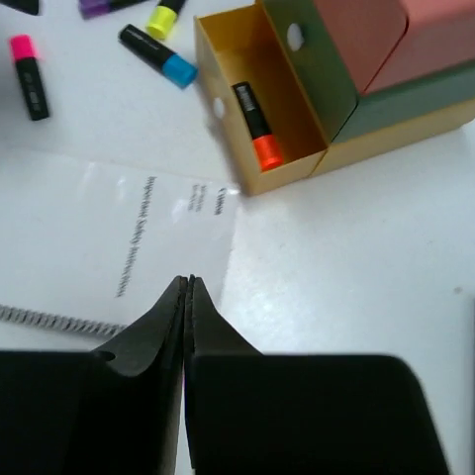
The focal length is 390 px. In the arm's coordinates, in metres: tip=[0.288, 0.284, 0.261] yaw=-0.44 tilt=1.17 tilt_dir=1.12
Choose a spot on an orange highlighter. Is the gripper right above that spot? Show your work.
Orange highlighter: pixel (267, 150)
Going straight down, the gripper lands at: (194, 329)
Offset right in the image ≈ 0.074 m
Offset up in the image ≈ 0.179 m
Image right, in the arm's axes = (cos(yaw), sin(yaw)) = (cos(-0.44), sin(-0.44)) = (0.905, -0.426)
Image up, in the arm's axes = (-sin(yaw), cos(yaw)) = (0.426, 0.905)
Move = offset right * image right + offset up * image up = 0.074 * (0.905, -0.426) + 0.179 * (0.426, 0.905) = (0.143, 0.130) m
Target = tip + move = (0.288, 0.284) + (0.143, 0.130) = (0.431, 0.414) m
Length of the move = sqrt(0.143^2 + 0.130^2) = 0.193 m
Lined up (within 0.02 m)? 0.193 >= 0.02, so no
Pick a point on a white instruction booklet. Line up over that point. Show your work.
White instruction booklet: pixel (84, 241)
Going straight down, the gripper lands at: (194, 329)
Offset right in the image ≈ -0.114 m
Offset up in the image ≈ 0.085 m
Image right, in the arm's axes = (cos(yaw), sin(yaw)) = (cos(-0.44), sin(-0.44)) = (0.905, -0.426)
Image up, in the arm's axes = (-sin(yaw), cos(yaw)) = (0.426, 0.905)
Move = offset right * image right + offset up * image up = -0.114 * (0.905, -0.426) + 0.085 * (0.426, 0.905) = (-0.067, 0.125) m
Target = tip + move = (0.288, 0.284) + (-0.067, 0.125) = (0.221, 0.409) m
Length of the move = sqrt((-0.067)^2 + 0.125^2) = 0.142 m
Lined up already (within 0.02 m)? 0.142 >= 0.02, so no
